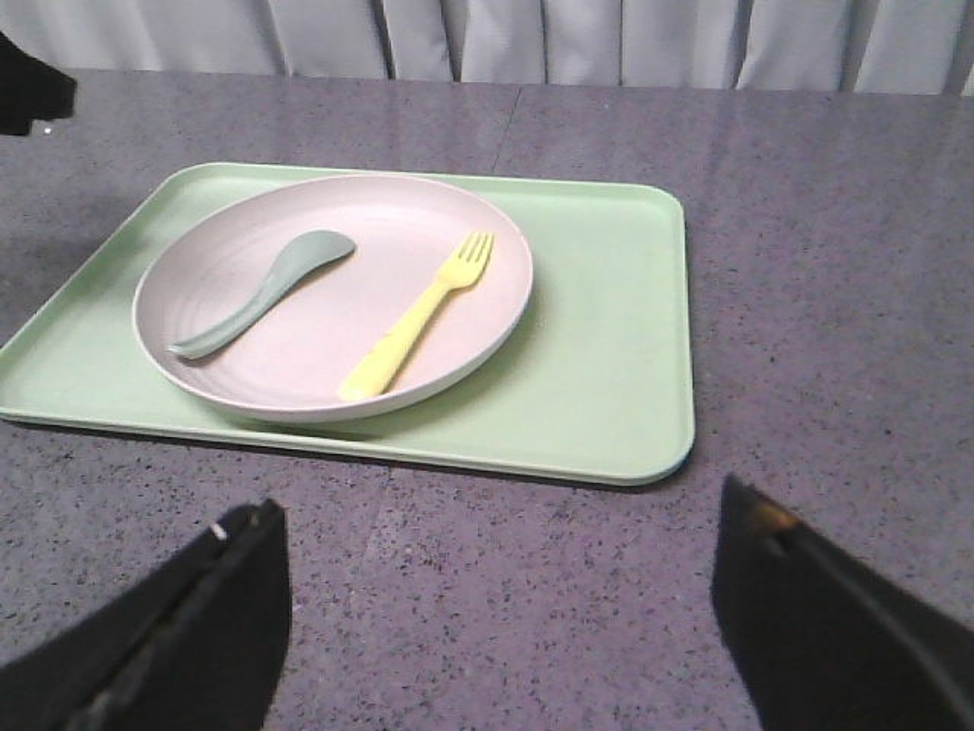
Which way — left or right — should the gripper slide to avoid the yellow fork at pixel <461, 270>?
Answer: Right
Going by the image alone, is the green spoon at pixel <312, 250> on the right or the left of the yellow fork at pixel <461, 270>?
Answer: Left
